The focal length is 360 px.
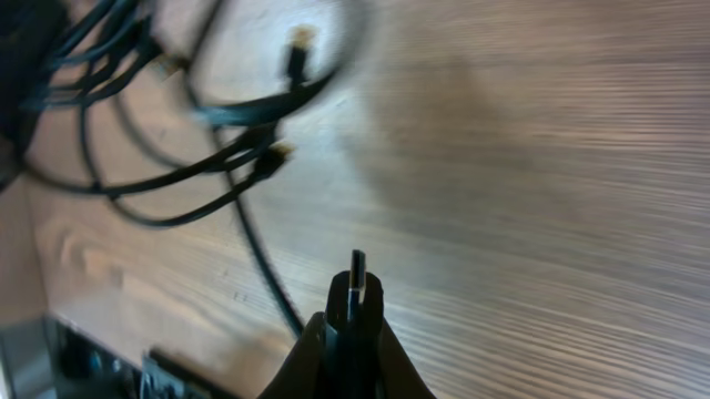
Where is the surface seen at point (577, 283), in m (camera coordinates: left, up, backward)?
(-0.158, -0.059, -0.249)

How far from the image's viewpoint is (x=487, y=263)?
0.279m

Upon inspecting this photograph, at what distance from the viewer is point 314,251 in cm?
36.4

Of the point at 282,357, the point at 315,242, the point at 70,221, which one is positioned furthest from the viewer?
the point at 70,221

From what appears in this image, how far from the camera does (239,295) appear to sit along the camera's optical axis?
17.24 inches

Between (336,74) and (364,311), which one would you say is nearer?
(364,311)

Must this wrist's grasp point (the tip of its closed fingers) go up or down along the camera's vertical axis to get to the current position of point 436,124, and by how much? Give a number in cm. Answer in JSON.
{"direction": "up", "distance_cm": 9.2}

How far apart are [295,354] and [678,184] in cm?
25.4

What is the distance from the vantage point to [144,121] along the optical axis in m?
0.472

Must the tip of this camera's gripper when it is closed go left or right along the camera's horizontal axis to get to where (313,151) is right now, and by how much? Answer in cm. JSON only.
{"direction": "left", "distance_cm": 3.6}

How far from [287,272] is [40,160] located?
597 millimetres

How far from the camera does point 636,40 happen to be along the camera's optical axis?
21.0 centimetres

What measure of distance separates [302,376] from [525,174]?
23.8 centimetres

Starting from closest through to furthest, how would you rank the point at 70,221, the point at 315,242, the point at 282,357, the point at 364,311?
the point at 364,311
the point at 315,242
the point at 282,357
the point at 70,221

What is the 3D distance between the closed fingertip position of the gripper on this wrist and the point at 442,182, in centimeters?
20.9

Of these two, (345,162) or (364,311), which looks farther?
(345,162)

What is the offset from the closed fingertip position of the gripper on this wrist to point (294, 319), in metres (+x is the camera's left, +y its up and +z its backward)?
(0.063, -0.099, -0.302)

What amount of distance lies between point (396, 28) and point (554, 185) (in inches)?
6.54

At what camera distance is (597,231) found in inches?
9.36

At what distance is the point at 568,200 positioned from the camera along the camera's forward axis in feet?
0.797

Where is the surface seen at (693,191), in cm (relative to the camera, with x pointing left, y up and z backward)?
(-20.1, 0.4, -21.0)

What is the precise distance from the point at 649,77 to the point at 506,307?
0.179m

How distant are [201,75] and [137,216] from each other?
25.1 centimetres

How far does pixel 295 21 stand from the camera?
327 mm

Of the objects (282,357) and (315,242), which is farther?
(282,357)

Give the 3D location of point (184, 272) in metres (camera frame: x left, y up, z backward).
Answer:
(0.227, -0.100, -0.488)

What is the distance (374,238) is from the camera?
0.326m
